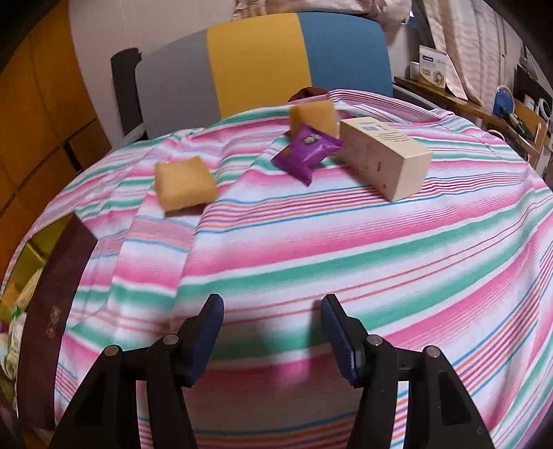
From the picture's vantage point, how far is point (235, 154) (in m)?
0.260

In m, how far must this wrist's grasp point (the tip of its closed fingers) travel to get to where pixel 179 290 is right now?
0.069

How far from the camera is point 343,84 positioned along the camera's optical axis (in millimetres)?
636

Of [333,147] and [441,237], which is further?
[333,147]

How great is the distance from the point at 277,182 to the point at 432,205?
0.164 m

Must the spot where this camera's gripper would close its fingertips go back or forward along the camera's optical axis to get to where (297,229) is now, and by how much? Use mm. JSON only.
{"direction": "forward", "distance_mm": 38}

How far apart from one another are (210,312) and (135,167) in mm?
301

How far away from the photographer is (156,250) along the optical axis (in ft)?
0.553

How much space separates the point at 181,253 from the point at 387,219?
7.16 inches

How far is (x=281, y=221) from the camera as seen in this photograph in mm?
175

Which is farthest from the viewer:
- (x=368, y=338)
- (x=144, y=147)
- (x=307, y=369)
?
(x=144, y=147)

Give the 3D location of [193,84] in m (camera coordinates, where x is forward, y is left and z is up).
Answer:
(0.640, 0.317, 0.636)

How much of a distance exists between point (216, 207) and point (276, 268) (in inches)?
3.09

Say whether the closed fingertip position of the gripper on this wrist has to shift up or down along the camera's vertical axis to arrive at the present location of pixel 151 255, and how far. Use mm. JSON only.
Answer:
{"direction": "up", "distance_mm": 24}

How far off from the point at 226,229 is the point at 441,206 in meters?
0.215

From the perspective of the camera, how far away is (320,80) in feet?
2.081

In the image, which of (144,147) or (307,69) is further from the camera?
(307,69)

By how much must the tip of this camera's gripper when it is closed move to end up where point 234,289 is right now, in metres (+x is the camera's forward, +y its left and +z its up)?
(0.008, 0.026, 0.004)

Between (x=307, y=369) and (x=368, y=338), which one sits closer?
(x=368, y=338)

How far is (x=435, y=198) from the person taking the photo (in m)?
0.173

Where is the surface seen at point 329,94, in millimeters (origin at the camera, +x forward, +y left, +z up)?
(304, -105, 265)

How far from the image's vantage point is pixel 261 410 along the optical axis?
0.086 metres

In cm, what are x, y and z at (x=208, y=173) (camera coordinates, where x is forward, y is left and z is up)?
(20.0, 6.4, 6.9)

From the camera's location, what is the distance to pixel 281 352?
0.353ft

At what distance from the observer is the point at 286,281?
5.42 inches

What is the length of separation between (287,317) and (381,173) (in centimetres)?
15.5

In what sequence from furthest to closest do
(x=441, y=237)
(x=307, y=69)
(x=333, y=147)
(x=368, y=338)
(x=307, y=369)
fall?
(x=307, y=69) > (x=333, y=147) > (x=441, y=237) > (x=307, y=369) > (x=368, y=338)
